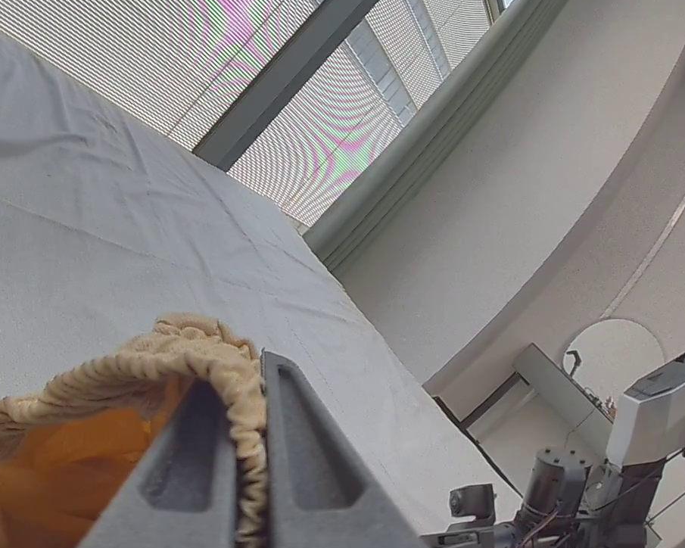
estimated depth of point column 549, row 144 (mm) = 2025
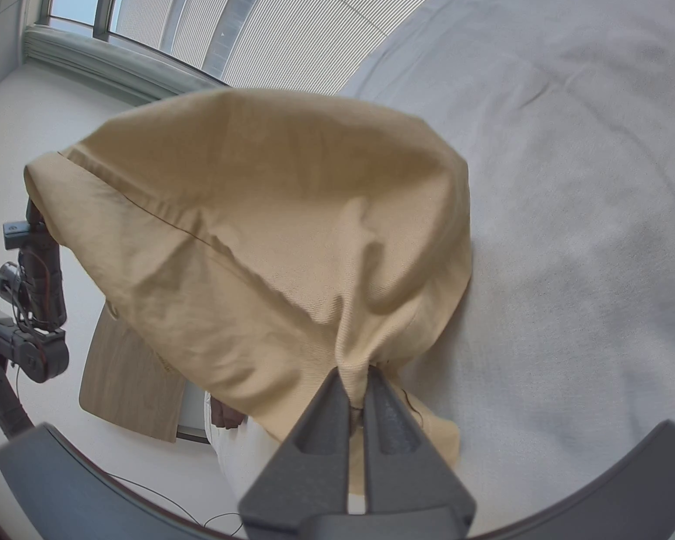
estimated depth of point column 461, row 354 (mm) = 115
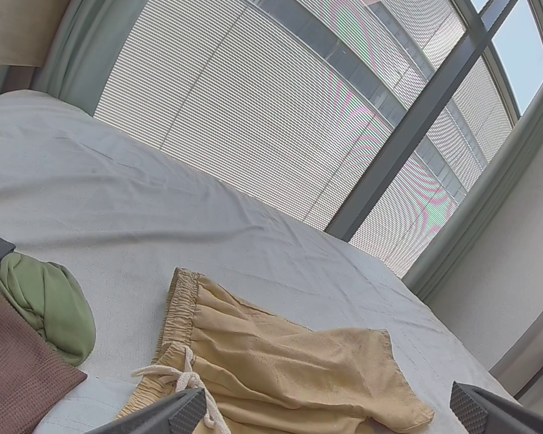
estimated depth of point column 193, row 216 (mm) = 631
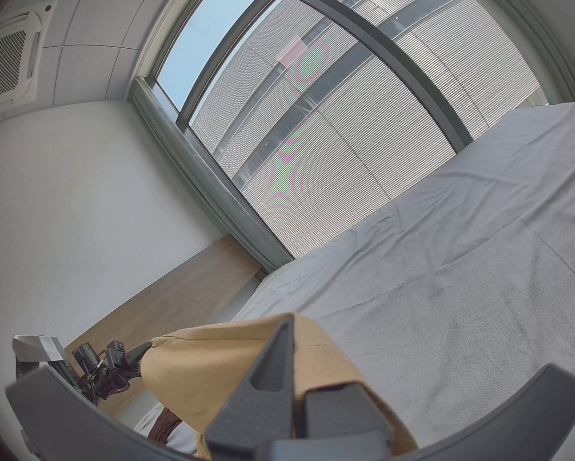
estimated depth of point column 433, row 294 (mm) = 265
